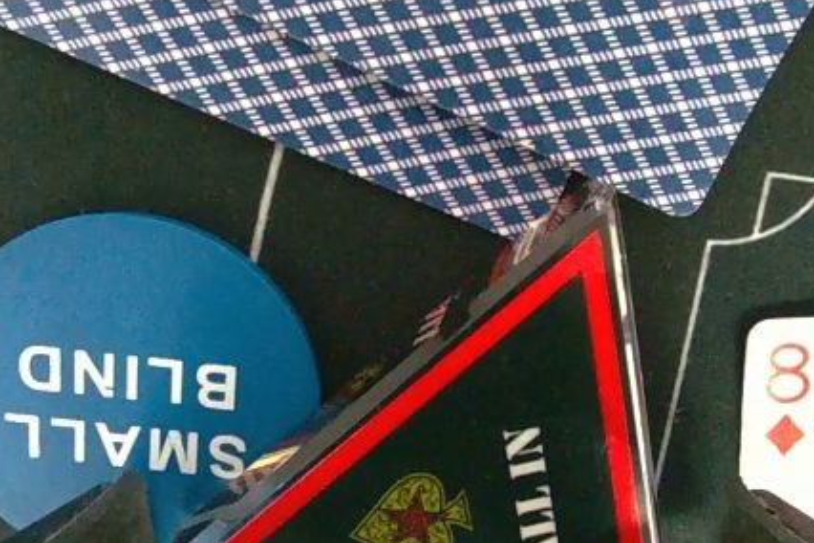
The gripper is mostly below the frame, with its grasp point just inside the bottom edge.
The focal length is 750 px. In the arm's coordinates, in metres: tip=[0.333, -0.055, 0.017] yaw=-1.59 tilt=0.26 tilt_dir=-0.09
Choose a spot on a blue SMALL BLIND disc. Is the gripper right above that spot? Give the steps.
Blue SMALL BLIND disc: pixel (104, 360)
Going straight down, the gripper lands at: (435, 526)
Gap right in the image ~ -0.041 m
Gap up in the image ~ 0.021 m
Image right, in the arm's axes = (cos(yaw), sin(yaw)) = (cos(-1.59), sin(-1.59)) = (-0.019, -1.000)
Image up, in the arm's axes = (-sin(yaw), cos(yaw)) = (1.000, -0.019)
Move = gap right * image right + gap up * image up = -0.041 * (-0.019, -1.000) + 0.021 * (1.000, -0.019) = (0.022, 0.041) m
New position = tip + move = (0.333, -0.055) + (0.022, 0.041) = (0.355, -0.014) m
Distance to move = sqrt(0.022**2 + 0.041**2) = 0.047 m
Lined up (within 0.02 m)? 0.047 >= 0.02, so no
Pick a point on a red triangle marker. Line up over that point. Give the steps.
Red triangle marker: pixel (467, 473)
Going straight down, the gripper lands at: (435, 526)
Gap right in the image ~ 0.004 m
Gap up in the image ~ 0.010 m
Image right, in the arm's axes = (cos(yaw), sin(yaw)) = (cos(-1.59), sin(-1.59)) = (-0.019, -1.000)
Image up, in the arm's axes = (-sin(yaw), cos(yaw)) = (1.000, -0.019)
Move = gap right * image right + gap up * image up = 0.004 * (-0.019, -1.000) + 0.010 * (1.000, -0.019) = (0.010, -0.004) m
New position = tip + move = (0.333, -0.055) + (0.010, -0.004) = (0.343, -0.059) m
Distance to move = sqrt(0.010**2 + (-0.004)**2) = 0.011 m
Lined up already (within 0.02 m)? 0.011 < 0.02, so yes
